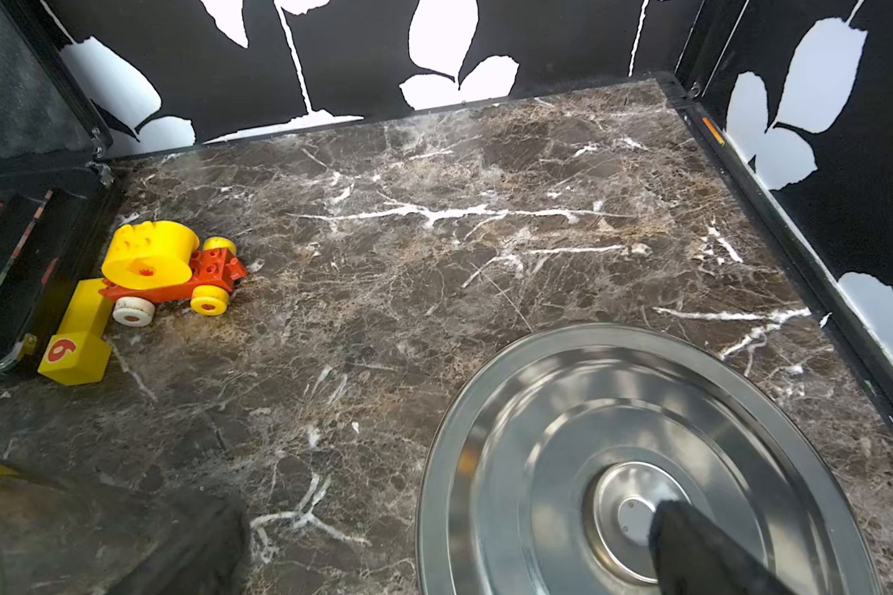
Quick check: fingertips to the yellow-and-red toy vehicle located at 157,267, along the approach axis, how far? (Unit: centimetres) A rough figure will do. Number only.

23

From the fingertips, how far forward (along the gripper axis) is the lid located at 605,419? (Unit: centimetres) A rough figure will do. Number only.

15

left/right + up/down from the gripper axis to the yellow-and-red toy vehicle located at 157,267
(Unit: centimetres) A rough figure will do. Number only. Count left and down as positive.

[22, 5]

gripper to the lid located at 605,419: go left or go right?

right

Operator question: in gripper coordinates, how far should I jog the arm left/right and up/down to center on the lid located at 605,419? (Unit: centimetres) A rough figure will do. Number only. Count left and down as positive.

[-11, 11]

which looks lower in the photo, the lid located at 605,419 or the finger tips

the finger tips

